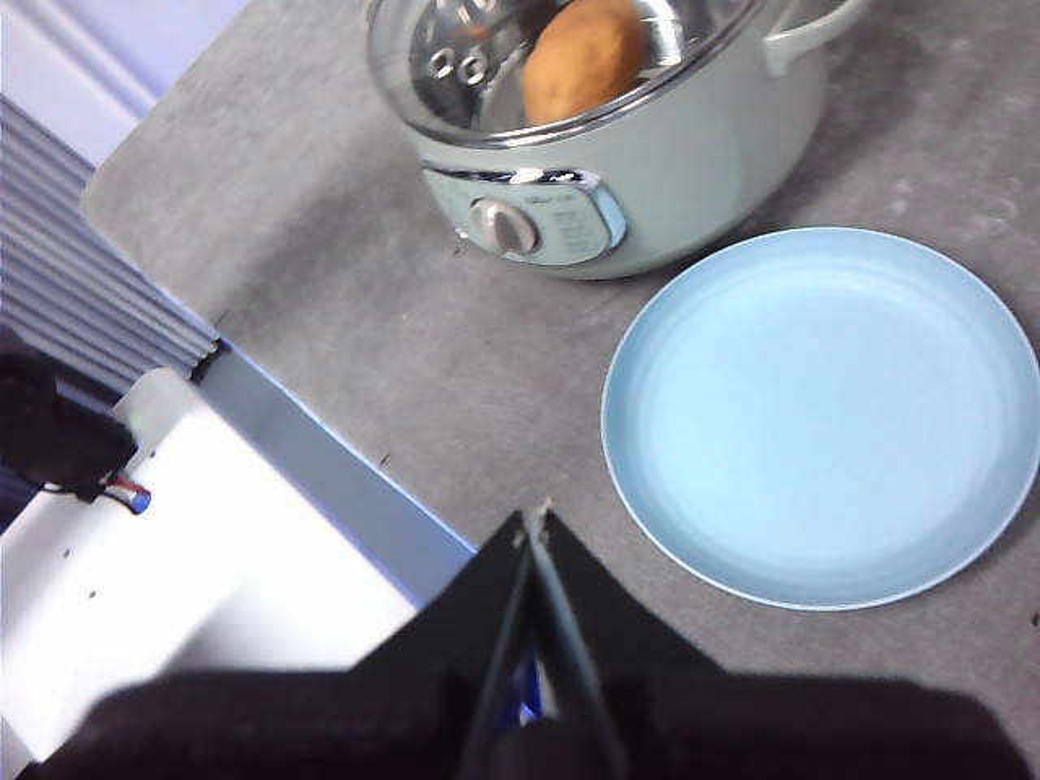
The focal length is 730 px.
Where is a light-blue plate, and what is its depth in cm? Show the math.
Location: (821, 398)
Opposite edges: (820, 228), (820, 608)
Size in pixels = 608 - 228 = 380 px
True size ≈ 19.6 cm
Distance = focal length × true size / size in pixels = 730 × 19.6 / 380 = 37.7 cm
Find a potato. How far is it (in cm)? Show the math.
Location: (587, 57)
Opposite edges: (523, 70), (642, 41)
Size in pixels = √((642 - 523)² + (70 - 41)²) = 122 px
True size ≈ 7.0 cm
Distance = focal length × true size / size in pixels = 730 × 7.0 / 122 = 41.9 cm
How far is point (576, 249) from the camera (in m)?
0.40
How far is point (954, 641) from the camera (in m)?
0.31
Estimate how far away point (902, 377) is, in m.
0.36
